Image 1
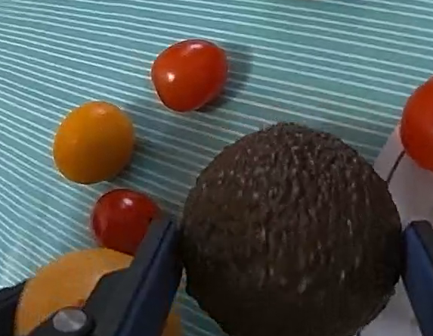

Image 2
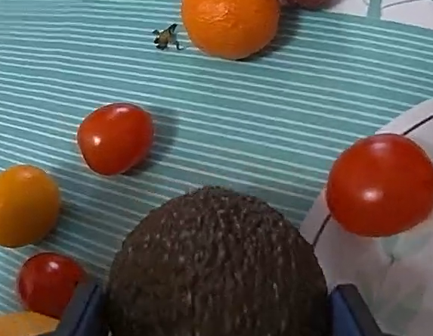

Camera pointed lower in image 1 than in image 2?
Yes

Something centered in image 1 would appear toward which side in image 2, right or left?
Left

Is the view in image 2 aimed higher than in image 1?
Yes

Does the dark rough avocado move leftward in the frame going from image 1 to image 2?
Yes

